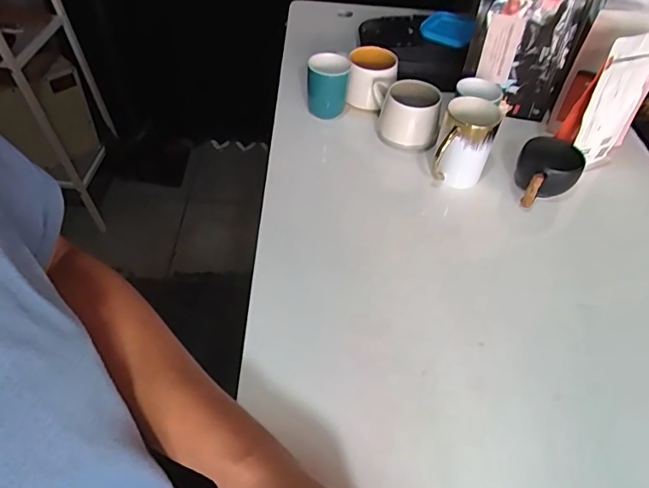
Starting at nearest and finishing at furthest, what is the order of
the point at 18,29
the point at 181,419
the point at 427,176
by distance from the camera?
the point at 181,419
the point at 427,176
the point at 18,29

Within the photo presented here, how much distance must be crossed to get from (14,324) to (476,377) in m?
0.412

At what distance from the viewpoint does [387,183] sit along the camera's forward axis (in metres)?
0.726

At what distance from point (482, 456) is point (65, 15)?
5.551 feet

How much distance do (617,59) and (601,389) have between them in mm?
405

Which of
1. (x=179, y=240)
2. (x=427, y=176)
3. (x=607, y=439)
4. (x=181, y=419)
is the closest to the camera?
(x=181, y=419)

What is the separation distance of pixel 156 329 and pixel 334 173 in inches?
18.63

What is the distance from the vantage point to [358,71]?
0.737 meters

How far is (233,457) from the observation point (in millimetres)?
277

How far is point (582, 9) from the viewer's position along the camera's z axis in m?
0.700

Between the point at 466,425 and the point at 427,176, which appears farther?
the point at 427,176

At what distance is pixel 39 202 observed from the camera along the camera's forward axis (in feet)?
1.032

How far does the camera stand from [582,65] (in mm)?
705

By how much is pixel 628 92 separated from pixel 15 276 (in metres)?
0.745

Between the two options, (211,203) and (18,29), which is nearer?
(18,29)

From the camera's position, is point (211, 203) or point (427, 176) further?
point (211, 203)

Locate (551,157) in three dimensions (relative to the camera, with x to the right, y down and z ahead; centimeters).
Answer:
(30.3, -11.6, 64.1)

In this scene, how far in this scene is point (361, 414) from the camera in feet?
1.437

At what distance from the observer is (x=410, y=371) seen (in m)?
0.480

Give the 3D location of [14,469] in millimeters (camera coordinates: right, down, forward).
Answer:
(-109, 79, 171)

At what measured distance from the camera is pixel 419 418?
17.56 inches

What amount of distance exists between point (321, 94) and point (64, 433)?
642mm

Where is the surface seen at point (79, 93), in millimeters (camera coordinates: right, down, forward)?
(-814, -500, 1610)
